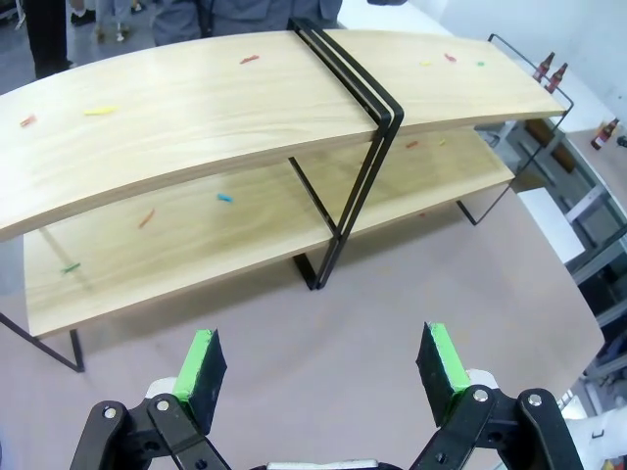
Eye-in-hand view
estimated depth of the spot at <278, 352> ... 522 millimetres
the spot at <68, 261> depth estimate ... 364 millimetres
the spot at <362, 331> range from camera ... 565 millimetres
distance between the spot at <571, 382> and the spot at <370, 453> ... 480 millimetres
estimated depth of the spot at <585, 141> ... 1316 millimetres
